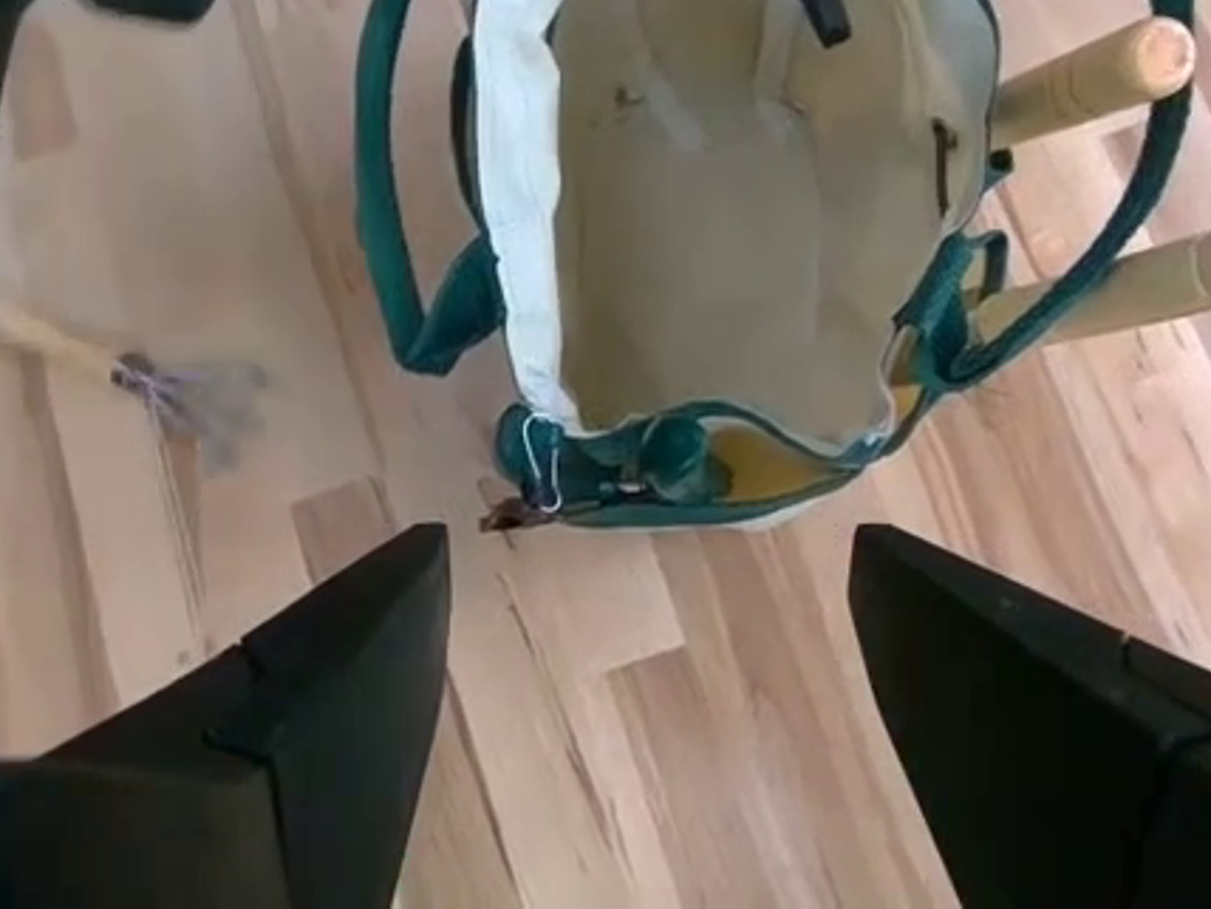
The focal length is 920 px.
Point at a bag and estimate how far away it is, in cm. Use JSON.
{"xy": [728, 174], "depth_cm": 37.5}
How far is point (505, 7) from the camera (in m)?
0.253
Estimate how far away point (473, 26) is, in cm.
24.9
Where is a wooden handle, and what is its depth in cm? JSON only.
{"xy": [1119, 72], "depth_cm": 19.2}
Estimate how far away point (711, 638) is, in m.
0.344
